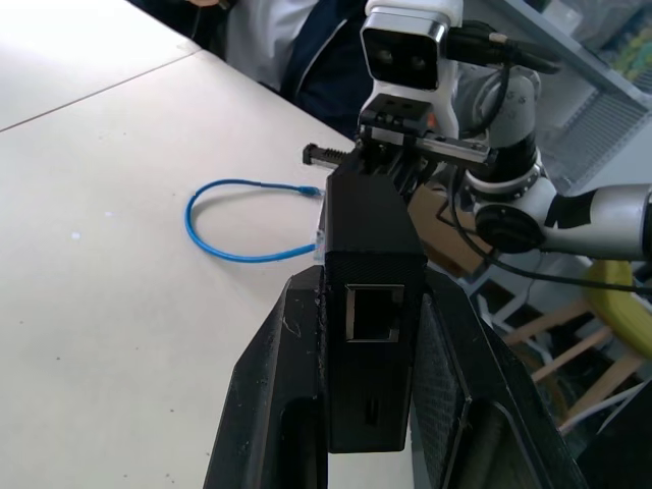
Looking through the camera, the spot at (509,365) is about 6.5 centimetres away.
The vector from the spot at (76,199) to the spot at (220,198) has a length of 12.6 centimetres.
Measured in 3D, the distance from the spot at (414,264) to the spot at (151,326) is 23.8 centimetres.
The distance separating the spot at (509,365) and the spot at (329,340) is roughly 3.4 centimetres.
